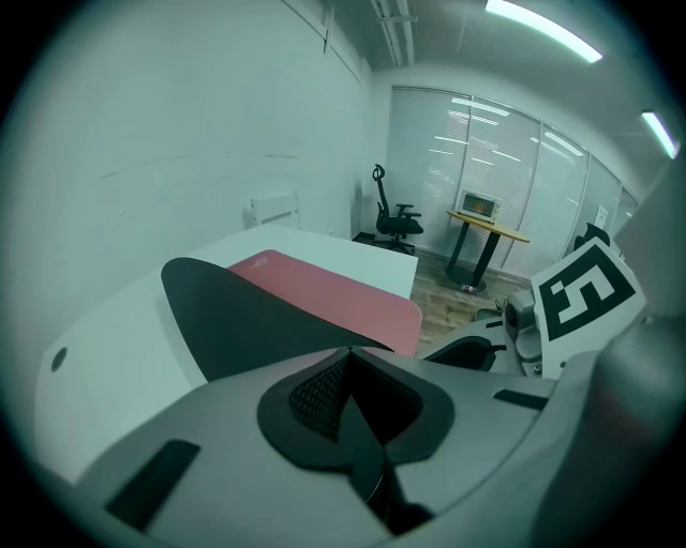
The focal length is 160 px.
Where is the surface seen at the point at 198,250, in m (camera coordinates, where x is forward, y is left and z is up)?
(0.413, 0.462, 0.070)

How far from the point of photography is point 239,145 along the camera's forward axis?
0.54 m

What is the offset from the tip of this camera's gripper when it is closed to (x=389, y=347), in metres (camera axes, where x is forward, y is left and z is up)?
(0.080, -0.050, -0.042)

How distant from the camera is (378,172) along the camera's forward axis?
1.83 m

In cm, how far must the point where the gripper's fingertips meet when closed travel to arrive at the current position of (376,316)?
13.5

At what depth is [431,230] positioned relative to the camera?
7.581 feet

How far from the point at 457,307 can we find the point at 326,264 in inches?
61.14

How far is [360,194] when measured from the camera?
7.390 ft

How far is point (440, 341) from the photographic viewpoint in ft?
0.47

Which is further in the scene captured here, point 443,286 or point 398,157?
point 398,157

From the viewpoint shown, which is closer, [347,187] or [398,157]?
[347,187]

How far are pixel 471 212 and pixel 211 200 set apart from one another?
2189 millimetres

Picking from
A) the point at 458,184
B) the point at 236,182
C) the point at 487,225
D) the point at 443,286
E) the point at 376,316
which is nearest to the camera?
the point at 376,316

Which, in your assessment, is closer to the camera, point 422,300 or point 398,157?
point 422,300

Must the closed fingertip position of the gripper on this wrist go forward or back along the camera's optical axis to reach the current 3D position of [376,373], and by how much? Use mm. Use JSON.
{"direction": "back", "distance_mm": 31}

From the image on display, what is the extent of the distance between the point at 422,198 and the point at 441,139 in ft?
2.97

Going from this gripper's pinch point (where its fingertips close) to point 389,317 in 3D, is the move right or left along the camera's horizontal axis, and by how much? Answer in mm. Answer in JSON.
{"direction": "right", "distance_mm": 62}

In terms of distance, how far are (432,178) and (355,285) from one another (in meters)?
2.51

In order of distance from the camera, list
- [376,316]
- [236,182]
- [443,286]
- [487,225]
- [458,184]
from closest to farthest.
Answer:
[376,316]
[236,182]
[487,225]
[443,286]
[458,184]

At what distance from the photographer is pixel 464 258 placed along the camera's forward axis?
222.7 cm

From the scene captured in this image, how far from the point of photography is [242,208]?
0.68m

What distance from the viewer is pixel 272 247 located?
1.430ft

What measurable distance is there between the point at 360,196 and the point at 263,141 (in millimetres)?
1827

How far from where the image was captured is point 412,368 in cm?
7.3

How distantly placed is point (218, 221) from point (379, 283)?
71.5 centimetres

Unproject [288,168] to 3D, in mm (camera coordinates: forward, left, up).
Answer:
(873, 338, 648)

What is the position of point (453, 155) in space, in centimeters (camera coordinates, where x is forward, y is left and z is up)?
(169.9, -153.8, 163.6)
